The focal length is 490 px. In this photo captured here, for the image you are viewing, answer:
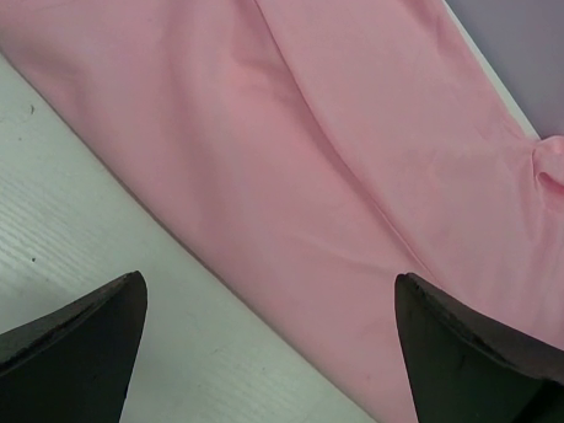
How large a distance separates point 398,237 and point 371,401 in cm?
11.7

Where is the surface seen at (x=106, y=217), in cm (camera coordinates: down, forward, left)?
(0.3, 23.9, 8.7)

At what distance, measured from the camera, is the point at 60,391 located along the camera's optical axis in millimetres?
93

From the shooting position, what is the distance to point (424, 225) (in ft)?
1.232

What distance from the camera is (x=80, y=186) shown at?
233mm

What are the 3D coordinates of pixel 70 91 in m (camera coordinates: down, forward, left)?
(-0.058, 0.235, 0.102)

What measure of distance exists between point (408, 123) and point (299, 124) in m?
0.108

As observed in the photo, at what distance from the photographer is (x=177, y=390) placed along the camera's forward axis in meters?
0.249

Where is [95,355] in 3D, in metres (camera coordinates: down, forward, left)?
(0.033, 0.109, 0.043)

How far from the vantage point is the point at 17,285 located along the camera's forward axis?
0.213 metres

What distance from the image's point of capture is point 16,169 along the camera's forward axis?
8.58 inches

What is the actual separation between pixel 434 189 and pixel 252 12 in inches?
7.68

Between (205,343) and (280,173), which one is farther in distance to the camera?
(280,173)

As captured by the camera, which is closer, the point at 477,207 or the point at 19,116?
the point at 19,116

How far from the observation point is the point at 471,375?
0.087m

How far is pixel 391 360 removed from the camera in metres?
0.340

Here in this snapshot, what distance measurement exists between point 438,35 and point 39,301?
0.363 m

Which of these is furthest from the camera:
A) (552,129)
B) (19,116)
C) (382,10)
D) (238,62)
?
(552,129)

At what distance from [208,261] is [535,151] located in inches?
14.17

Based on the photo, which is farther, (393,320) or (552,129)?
(552,129)

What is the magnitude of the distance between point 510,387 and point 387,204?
0.944 feet

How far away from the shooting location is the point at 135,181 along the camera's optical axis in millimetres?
247

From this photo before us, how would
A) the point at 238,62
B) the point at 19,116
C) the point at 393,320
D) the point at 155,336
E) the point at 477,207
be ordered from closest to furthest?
1. the point at 19,116
2. the point at 155,336
3. the point at 238,62
4. the point at 393,320
5. the point at 477,207
